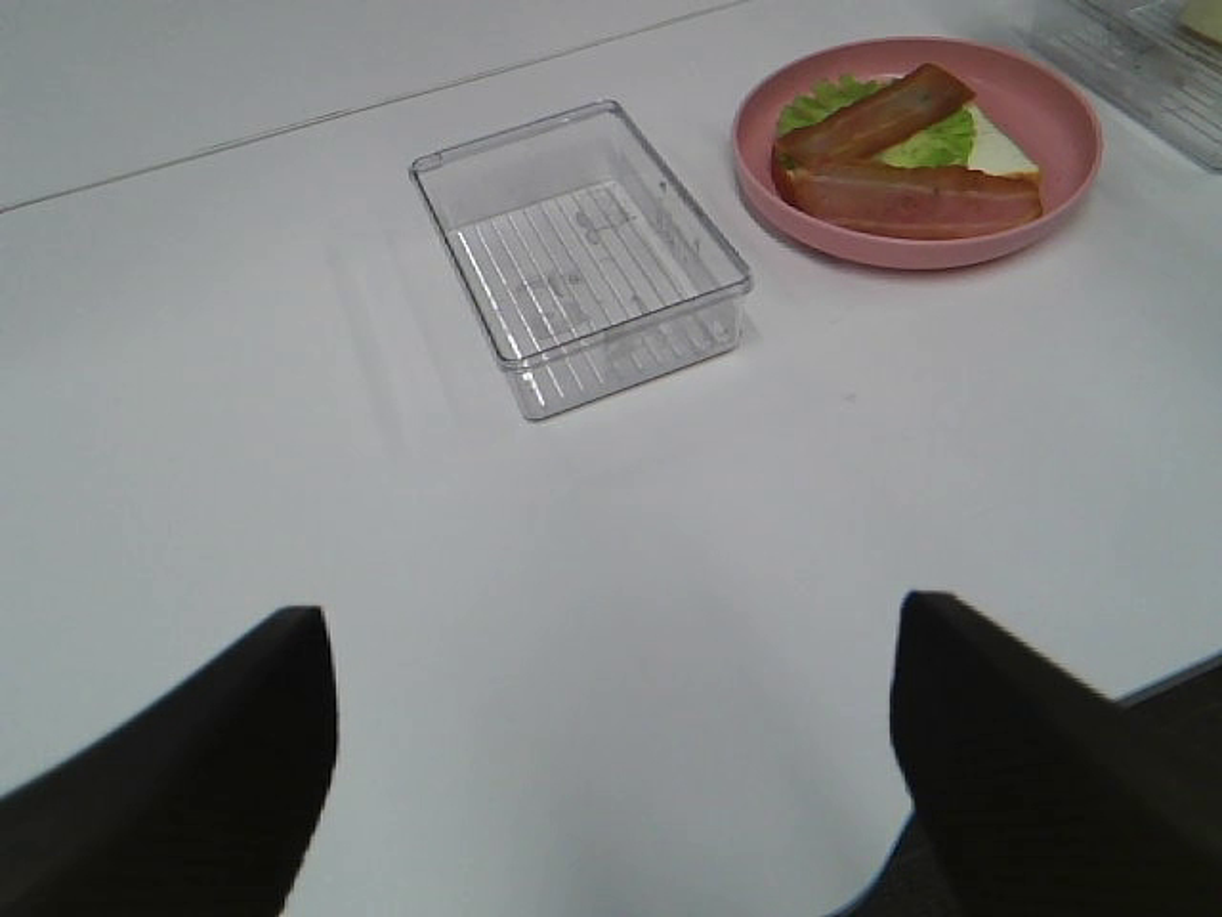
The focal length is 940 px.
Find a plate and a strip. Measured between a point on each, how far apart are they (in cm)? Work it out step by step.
Plate: pixel (1028, 100), depth ≈ 58.7 cm
Strip: pixel (923, 96), depth ≈ 57.1 cm
Gap across the image ≈ 7.0 cm
Depth gap = 58.7 - 57.1 = 1.6 cm
Straight-line distance = √(gap across the image² + depth gap²) = √(7.0² + 1.6²) = 7.2 cm
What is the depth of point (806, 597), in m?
0.398
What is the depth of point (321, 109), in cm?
69.2
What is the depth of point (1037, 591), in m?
0.391
